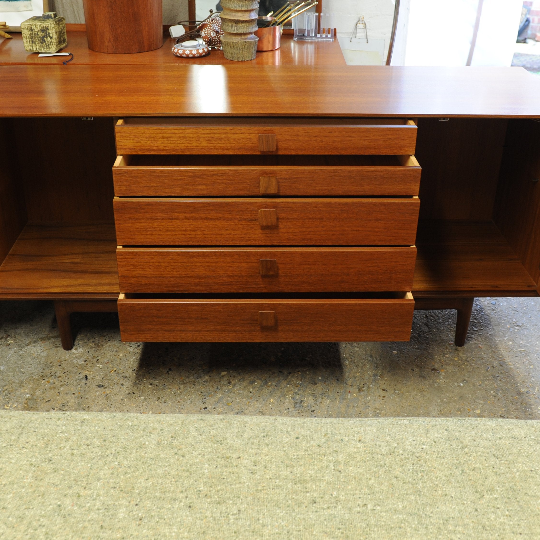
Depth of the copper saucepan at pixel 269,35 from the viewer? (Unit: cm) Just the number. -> 261.8
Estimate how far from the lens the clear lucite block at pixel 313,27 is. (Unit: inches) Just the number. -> 109.1
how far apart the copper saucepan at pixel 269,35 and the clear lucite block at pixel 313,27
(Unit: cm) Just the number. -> 21.4
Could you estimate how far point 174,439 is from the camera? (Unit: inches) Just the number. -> 65.9
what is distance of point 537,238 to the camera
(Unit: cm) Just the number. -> 237.9
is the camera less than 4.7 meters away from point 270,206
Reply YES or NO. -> YES.
